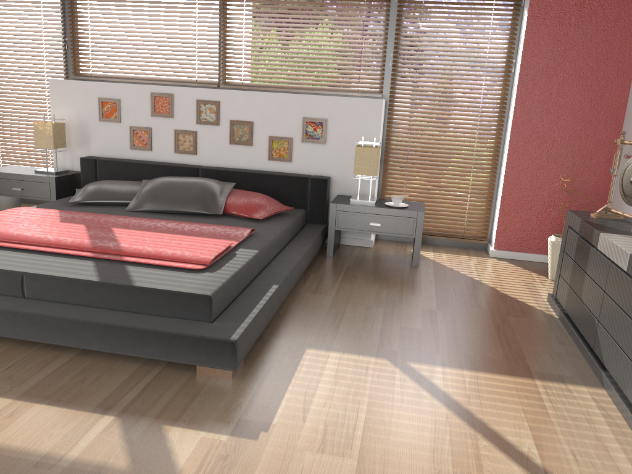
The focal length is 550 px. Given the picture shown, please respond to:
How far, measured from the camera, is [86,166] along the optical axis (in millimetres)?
4673

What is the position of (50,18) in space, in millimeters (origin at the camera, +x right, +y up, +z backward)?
(-2385, 1963, -4924)

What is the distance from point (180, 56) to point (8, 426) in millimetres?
3698

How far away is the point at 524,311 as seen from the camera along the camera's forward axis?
3310 mm

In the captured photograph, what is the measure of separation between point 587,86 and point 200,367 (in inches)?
138

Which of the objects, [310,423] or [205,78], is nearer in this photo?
[310,423]

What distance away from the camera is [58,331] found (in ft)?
7.82

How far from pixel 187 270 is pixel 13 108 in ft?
11.8

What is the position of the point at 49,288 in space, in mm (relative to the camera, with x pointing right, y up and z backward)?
(-1229, -238, -2527)

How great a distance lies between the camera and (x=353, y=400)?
221cm

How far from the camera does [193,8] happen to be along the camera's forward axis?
4.66 meters

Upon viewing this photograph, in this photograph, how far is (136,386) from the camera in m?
2.21

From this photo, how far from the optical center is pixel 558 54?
4080mm

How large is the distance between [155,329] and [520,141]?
3209mm

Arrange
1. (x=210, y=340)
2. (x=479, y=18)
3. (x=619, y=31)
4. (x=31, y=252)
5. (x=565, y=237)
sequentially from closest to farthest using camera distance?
(x=210, y=340) < (x=31, y=252) < (x=565, y=237) < (x=619, y=31) < (x=479, y=18)

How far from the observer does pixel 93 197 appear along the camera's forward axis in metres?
4.01

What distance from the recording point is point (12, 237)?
293 centimetres

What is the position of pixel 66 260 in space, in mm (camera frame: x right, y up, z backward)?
(-1250, -119, -2747)

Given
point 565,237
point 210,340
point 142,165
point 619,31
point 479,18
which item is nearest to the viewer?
point 210,340

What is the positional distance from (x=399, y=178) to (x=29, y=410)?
11.1 feet

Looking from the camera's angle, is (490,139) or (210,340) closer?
(210,340)

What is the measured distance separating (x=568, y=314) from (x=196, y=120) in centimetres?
318
